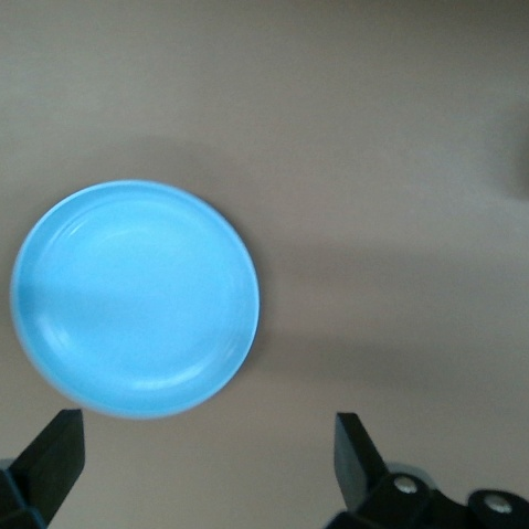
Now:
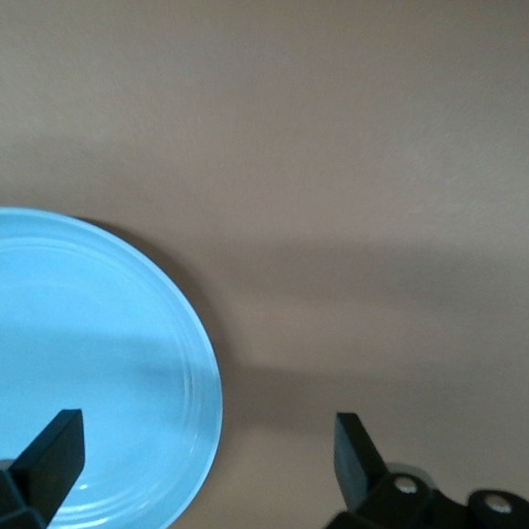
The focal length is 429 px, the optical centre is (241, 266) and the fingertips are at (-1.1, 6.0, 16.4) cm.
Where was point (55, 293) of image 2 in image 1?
[153, 237]
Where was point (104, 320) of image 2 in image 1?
[184, 259]
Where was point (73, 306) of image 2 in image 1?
[164, 247]
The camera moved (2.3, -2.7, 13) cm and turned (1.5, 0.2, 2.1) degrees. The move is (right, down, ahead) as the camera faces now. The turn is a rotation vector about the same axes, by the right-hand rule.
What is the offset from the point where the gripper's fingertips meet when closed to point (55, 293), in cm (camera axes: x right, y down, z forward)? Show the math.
Same point in image 1: (153, 237)
Lens distortion: small
With the camera's turn undone = (153, 237) rotated by (-1.5, -0.2, -2.1) degrees = (151, 252)
Shift in x = 151 - 55 = 96 px
Pixels from centre = 151 - 241 = -90 px
Depth = (focal length · move right - pixels from centre · move ahead) / shift = (429 · 2.3 - (-90) · 13) / 96 = (986.7 - (-1170)) / 96 = 2156.7 / 96 = 22.5 cm
Right of the camera = (x - centre x) · depth / focal length = (55 - 241) · 22.5 / 429 = -9.8 cm
Down from the camera = (y - centre y) · depth / focal length = (293 - 266) · 22.5 / 429 = 1.4 cm
From the fingertips = (right, down, depth) - fingertips = (-9.8, 1.4, 22.5) - (-1.1, 6.0, 16.4) = (-8.7, -4.6, 6.1) cm
Between the fingers? no
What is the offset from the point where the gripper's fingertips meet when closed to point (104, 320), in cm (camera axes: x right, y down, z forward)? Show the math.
Same point in image 1: (184, 259)
Lens distortion: small
With the camera's turn undone = (184, 259) rotated by (-1.5, -0.2, -2.1) degrees = (182, 272)
Shift in x = 182 - 104 = 78 px
Pixels from centre = 182 - 241 = -59 px
Depth = (focal length · move right - pixels from centre · move ahead) / shift = (429 · 2.3 - (-59) · 13) / 78 = (986.7 - (-767)) / 78 = 1753.7 / 78 = 22.5 cm
Right of the camera = (x - centre x) · depth / focal length = (104 - 241) · 22.5 / 429 = -7.2 cm
Down from the camera = (y - centre y) · depth / focal length = (320 - 266) · 22.5 / 429 = 2.8 cm
From the fingertips = (right, down, depth) - fingertips = (-7.2, 2.8, 22.5) - (-1.1, 6.0, 16.4) = (-6.1, -3.2, 6.1) cm
Between the fingers? no
